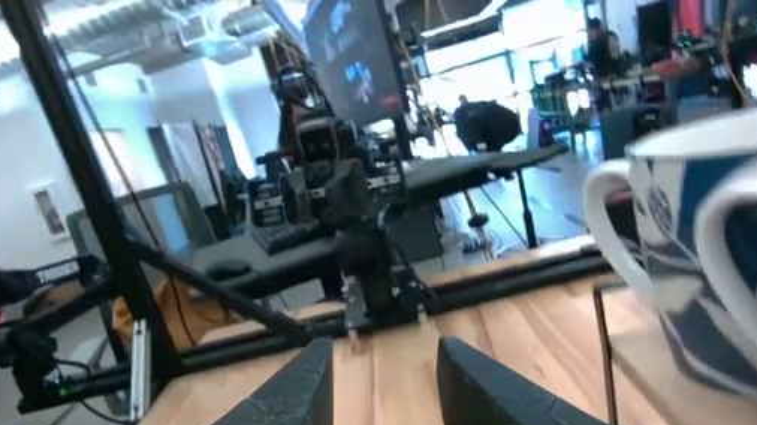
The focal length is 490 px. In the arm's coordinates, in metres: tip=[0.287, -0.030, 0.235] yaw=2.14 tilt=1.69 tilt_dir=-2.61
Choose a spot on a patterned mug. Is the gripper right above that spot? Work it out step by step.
Patterned mug: pixel (723, 256)
Where the gripper would land: below the image
Error right in the image ~ 0.120 m
Error up in the image ~ 0.060 m
Image right, in the arm's axes = (cos(yaw), sin(yaw)) = (cos(2.14), sin(2.14)) = (-0.539, 0.842)
Image up, in the arm's axes = (-sin(yaw), cos(yaw)) = (-0.842, -0.539)
Move = error right * image right + error up * image up = 0.120 * (-0.539, 0.842) + 0.060 * (-0.842, -0.539) = (-0.115, 0.069) m
Target = tip + move = (0.287, -0.030) + (-0.115, 0.069) = (0.172, 0.039) m
Length of the move = sqrt((-0.115)**2 + 0.069**2) = 0.134 m
Lined up (within 0.02 m)? 0.134 >= 0.02, so no
